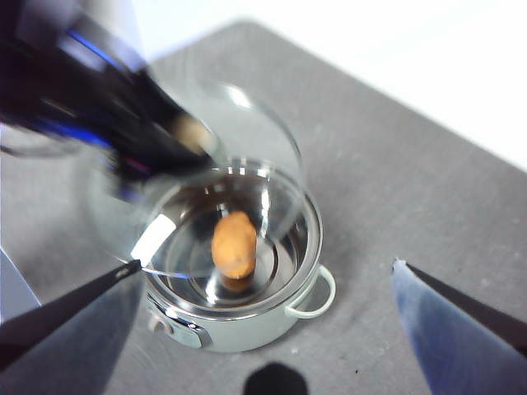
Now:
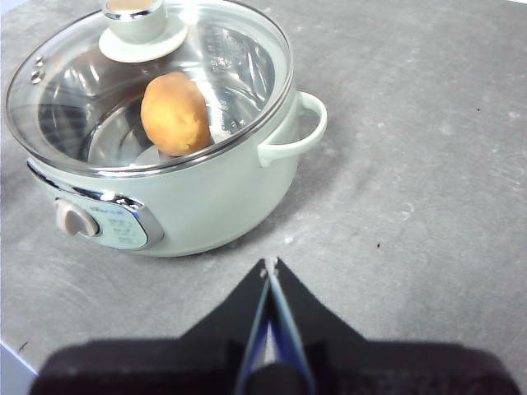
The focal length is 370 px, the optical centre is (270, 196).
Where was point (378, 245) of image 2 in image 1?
[356, 371]
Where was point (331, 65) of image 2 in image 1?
[356, 198]
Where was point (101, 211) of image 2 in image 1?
[177, 327]
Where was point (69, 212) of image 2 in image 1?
[160, 323]
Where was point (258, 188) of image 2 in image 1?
[280, 324]
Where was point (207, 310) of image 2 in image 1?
[229, 393]
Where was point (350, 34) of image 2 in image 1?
[378, 171]
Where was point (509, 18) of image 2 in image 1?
[512, 183]
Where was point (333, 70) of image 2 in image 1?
[357, 204]
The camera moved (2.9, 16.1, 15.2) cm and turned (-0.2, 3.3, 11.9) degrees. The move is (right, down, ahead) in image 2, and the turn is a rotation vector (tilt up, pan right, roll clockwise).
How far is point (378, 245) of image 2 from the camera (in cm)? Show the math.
Match in image 1: (356, 371)
Lens distortion: small
Without the rotation = (356, 371) rotated by (0.2, -3.3, -11.9) degrees = (367, 348)
Shift in y = 348 - 245 = 103 px
Pixels from centre = 348 - 196 = 152 px
Depth = (focal length × move down - pixels from centre × move ahead) / shift = (370 × 16.1 - 152 × 15.2) / 103 = (5957 - 2310.4) / 103 = 3646.6 / 103 = 35.4 cm
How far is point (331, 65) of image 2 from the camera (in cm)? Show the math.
Match in image 1: (356, 198)
Lens distortion: small
Without the rotation = (356, 198) rotated by (0.2, -3.3, -11.9) degrees = (332, 181)
Shift in y = 181 - 65 = 116 px
Pixels from centre = 181 - 196 = -15 px
Depth = (focal length × move down - pixels from centre × move ahead) / shift = (370 × 16.1 - (-15) × 15.2) / 116 = (5957 - (-228)) / 116 = 6185 / 116 = 53.3 cm
